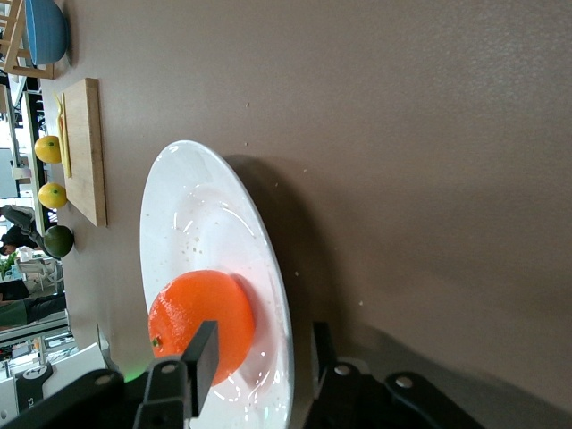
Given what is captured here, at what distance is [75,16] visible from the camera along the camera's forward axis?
612 millimetres

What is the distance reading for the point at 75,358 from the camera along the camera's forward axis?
0.69 metres

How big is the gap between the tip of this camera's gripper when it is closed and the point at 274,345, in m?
0.06

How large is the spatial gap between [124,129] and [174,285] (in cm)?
31.0

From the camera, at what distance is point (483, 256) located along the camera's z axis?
4.90 inches

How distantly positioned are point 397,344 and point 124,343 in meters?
0.56

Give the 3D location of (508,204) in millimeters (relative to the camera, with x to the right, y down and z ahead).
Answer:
(75, -4, 116)

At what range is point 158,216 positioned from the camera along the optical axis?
0.30m

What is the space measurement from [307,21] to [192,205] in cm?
16.2

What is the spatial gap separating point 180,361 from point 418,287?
0.10 meters

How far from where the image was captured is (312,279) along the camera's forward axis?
0.20m

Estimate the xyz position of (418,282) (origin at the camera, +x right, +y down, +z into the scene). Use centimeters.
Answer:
(5.5, 2.8, 14.6)

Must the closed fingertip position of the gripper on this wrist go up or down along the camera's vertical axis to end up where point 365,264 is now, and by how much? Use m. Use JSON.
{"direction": "up", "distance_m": 0.037}

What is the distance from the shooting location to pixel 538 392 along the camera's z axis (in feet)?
0.38

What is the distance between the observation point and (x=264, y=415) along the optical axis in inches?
8.01

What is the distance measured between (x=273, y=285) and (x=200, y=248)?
0.14m

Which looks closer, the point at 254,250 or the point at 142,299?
the point at 254,250

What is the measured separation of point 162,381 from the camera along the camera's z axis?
109 mm

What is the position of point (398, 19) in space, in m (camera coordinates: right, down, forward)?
(0.045, -0.081, 0.141)

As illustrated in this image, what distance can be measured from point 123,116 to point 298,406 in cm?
40.6

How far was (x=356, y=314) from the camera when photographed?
17.4 centimetres

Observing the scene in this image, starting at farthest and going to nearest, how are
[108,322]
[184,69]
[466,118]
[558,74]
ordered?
[108,322]
[184,69]
[466,118]
[558,74]

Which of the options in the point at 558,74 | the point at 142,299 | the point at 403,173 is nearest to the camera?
the point at 558,74

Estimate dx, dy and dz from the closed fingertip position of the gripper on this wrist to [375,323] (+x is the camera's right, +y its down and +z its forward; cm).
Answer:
(5.3, -0.8, 0.1)

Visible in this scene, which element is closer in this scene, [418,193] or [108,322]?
[418,193]

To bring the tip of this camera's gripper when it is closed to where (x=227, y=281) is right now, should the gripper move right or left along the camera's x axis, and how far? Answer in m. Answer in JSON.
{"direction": "left", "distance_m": 0.030}

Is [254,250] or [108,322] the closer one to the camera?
[254,250]
